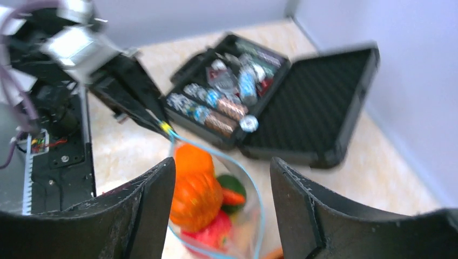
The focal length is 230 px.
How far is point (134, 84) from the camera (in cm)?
29.1
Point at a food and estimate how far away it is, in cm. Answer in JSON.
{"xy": [197, 194], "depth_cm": 31.6}
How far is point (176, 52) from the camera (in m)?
0.717
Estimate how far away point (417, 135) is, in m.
0.558
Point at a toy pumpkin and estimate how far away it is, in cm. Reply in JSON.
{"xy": [193, 158], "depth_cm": 35.0}
